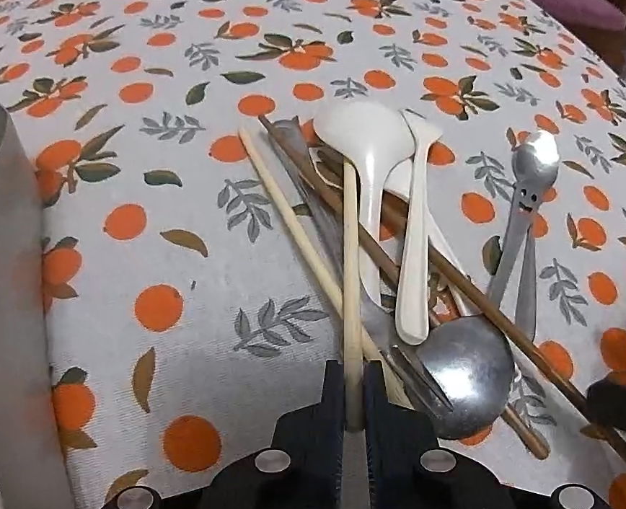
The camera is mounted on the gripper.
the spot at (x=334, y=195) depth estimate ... 20.2cm
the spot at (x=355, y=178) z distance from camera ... 19.9cm
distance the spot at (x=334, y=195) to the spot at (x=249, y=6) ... 22.8cm
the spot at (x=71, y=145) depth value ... 21.9cm
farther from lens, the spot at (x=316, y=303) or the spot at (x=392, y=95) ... the spot at (x=392, y=95)
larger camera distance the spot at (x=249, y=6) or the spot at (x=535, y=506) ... the spot at (x=249, y=6)
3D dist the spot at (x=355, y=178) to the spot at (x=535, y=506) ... 15.8cm
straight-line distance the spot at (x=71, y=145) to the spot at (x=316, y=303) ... 16.5cm
